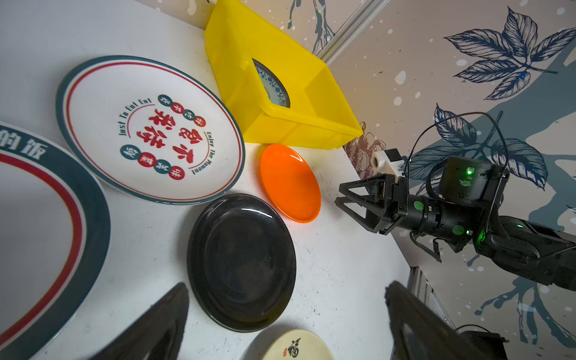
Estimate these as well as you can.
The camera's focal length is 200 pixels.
Identify whichever of the spot at pixel column 140, row 269 and the spot at pixel column 409, row 218 lies farther from the camera.
a) the spot at pixel column 409, row 218
b) the spot at pixel column 140, row 269
a
Work out how far the spot at pixel column 471, row 307 is from the camera's viewpoint.
a) 0.19 m
b) 0.33 m
c) 0.58 m
c
Does the spot at pixel column 152, row 315 or the spot at pixel column 259, row 343 sit farther from the camera?
a) the spot at pixel column 259, row 343
b) the spot at pixel column 152, row 315
a
I want to know how far the spot at pixel column 140, row 44 is from the camera.
a) 0.30 m
b) 0.07 m
c) 0.14 m
a
